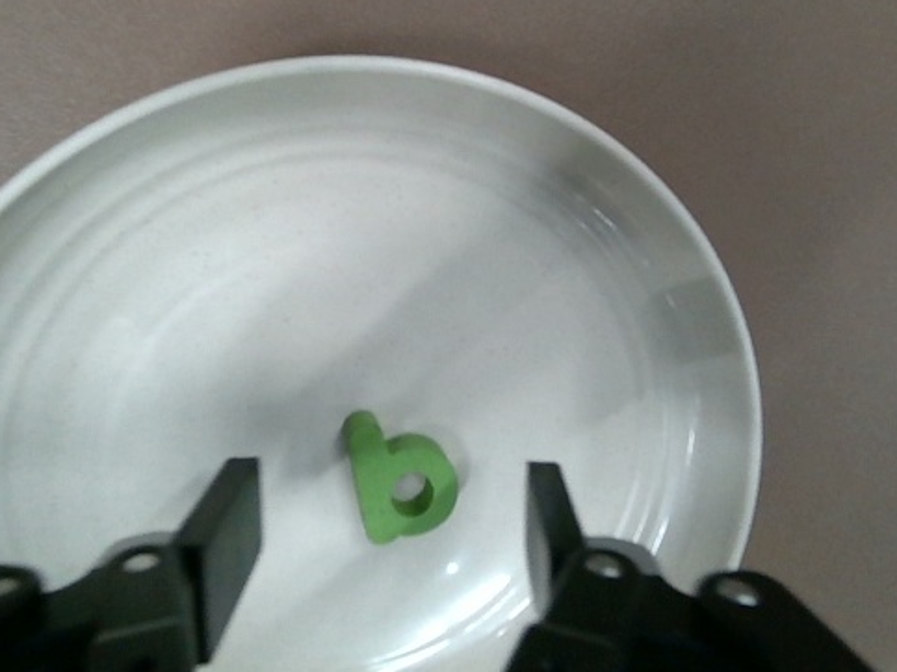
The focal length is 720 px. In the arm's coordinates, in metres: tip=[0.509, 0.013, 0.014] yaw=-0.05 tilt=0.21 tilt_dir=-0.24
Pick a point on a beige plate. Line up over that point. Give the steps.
Beige plate: at (218, 253)
Spot straight below the gripper: (391, 478)
Gap right in the picture: about -0.037 m
Gap up in the picture: about 0.056 m
Picture right, in the arm's axes = (cos(yaw), sin(yaw)) = (cos(-0.05), sin(-0.05)) = (0.999, -0.050)
Picture up, in the arm's axes = (-sin(yaw), cos(yaw)) = (0.050, 0.999)
Move = gap right * picture right + gap up * picture up = -0.037 * (0.999, -0.050) + 0.056 * (0.050, 0.999) = (-0.034, 0.058) m
Goal = tip + move = (0.509, 0.013) + (-0.034, 0.058) = (0.475, 0.071) m
Distance to move = sqrt((-0.034)^2 + 0.058^2) = 0.067 m
Lined up already (within 0.02 m)? 0.067 >= 0.02, so no
